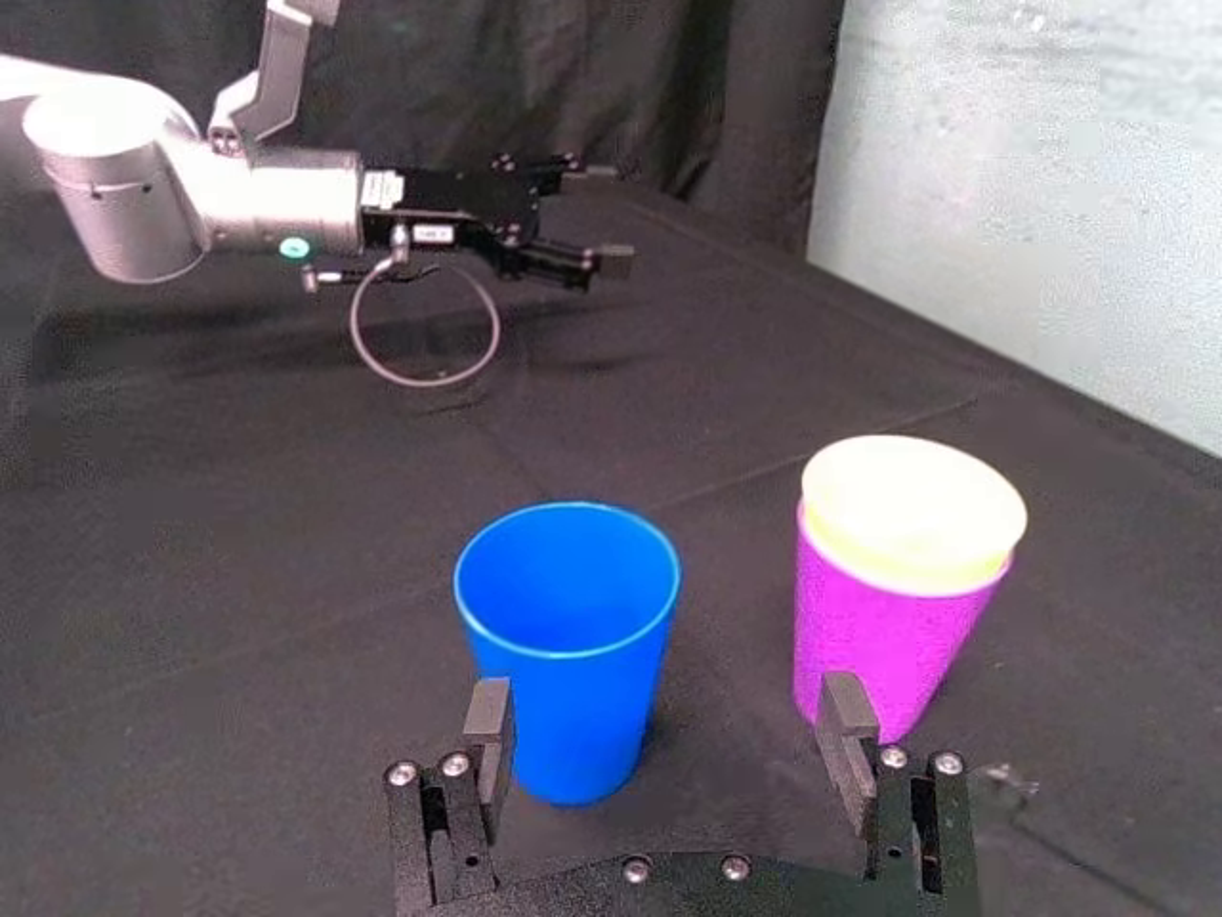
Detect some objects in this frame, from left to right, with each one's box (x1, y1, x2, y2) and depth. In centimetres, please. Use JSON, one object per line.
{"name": "blue plastic cup", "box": [454, 502, 682, 806], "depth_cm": 25.6}
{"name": "purple plastic cup", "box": [792, 437, 1025, 743], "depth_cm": 21.5}
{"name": "yellow plastic cup", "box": [802, 436, 1027, 596], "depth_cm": 22.1}

